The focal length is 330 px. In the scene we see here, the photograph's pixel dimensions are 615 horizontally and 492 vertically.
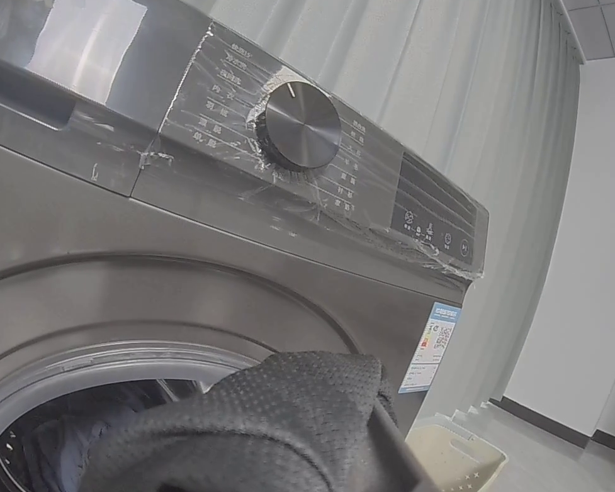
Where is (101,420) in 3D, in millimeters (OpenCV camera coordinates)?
(-300, 265, 412)

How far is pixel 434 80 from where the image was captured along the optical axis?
3.301 ft

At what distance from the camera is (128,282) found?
187 mm

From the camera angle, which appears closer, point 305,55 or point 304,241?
point 304,241

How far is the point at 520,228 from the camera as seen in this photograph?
1.624m

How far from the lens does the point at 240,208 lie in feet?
0.663

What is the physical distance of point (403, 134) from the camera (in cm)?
97.7

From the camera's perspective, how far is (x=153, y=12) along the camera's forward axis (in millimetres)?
149

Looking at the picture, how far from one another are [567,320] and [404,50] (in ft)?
7.023

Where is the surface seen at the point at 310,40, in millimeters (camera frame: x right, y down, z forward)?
(6, -521, 732)

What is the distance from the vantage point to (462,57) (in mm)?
1072

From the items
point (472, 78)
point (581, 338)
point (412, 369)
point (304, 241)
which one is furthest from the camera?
point (581, 338)

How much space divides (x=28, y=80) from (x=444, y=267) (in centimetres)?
36.1

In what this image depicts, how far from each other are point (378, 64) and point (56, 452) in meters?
1.121

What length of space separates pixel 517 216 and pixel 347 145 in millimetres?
1738

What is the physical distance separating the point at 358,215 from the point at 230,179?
102mm

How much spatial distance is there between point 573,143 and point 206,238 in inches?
117.86

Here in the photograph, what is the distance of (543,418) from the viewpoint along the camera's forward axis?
1834 millimetres

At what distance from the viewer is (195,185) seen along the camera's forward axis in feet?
0.604

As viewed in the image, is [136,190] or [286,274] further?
[286,274]

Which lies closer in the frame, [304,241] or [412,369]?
[304,241]

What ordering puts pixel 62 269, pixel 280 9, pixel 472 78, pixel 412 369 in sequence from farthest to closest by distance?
1. pixel 472 78
2. pixel 280 9
3. pixel 412 369
4. pixel 62 269

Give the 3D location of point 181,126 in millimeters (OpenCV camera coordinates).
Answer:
(-70, -65, 167)
